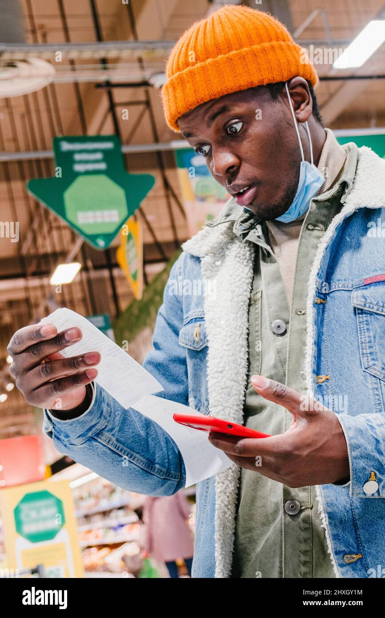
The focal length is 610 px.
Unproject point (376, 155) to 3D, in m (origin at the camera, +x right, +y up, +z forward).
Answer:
(0.40, 0.33, 1.34)

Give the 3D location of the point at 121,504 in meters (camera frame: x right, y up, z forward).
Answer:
(-0.73, -2.00, 6.28)

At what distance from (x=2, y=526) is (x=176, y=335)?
145 inches

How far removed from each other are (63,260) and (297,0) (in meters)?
4.46

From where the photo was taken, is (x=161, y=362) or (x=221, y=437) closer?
(x=221, y=437)

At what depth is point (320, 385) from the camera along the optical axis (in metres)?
1.13

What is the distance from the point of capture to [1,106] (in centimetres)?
643

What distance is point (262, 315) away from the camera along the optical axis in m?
1.28

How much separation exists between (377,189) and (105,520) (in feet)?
18.5

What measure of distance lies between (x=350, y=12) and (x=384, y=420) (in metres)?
5.17

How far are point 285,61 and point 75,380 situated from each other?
33.4 inches

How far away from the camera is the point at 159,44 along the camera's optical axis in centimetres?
394

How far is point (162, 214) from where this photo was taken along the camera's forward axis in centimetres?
754

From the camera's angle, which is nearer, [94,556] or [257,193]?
[257,193]

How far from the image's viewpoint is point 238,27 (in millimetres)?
1393

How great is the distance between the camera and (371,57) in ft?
15.6

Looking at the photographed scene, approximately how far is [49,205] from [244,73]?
2.50 metres

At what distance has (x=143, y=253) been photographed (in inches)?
284

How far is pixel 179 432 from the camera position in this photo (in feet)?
4.06

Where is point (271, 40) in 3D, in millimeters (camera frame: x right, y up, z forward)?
(181, 615, 1408)
